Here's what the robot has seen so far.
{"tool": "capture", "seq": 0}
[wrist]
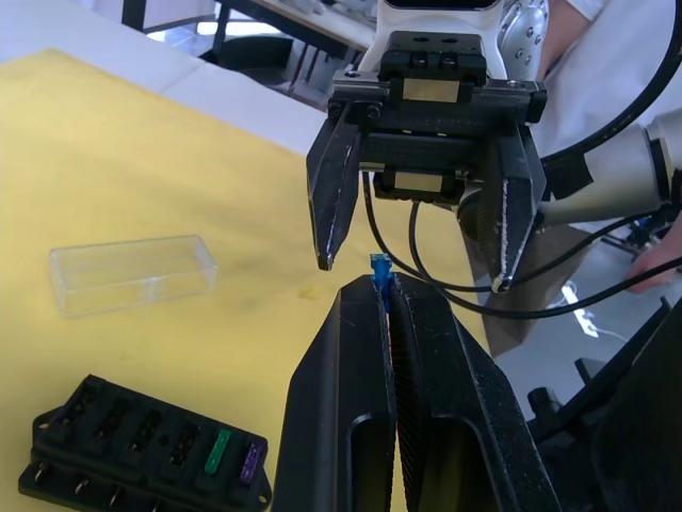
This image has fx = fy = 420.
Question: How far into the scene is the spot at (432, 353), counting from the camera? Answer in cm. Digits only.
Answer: 6.6

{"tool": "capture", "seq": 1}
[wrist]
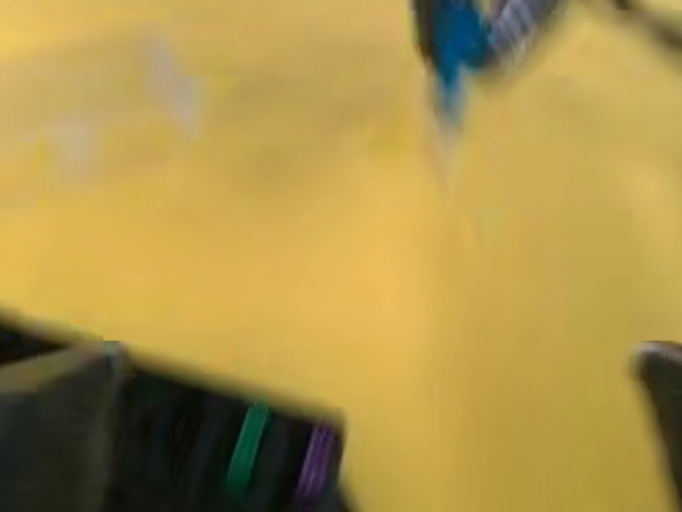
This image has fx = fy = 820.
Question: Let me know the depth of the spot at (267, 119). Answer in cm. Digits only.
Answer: 29.7

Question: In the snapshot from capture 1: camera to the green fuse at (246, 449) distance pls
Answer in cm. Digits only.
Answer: 18.5

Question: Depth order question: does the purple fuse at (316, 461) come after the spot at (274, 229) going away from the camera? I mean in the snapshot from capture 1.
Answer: no

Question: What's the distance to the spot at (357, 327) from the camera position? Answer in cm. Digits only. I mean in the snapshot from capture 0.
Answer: 7.0

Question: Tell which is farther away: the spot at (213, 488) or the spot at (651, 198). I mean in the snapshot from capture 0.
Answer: spot at (651, 198)

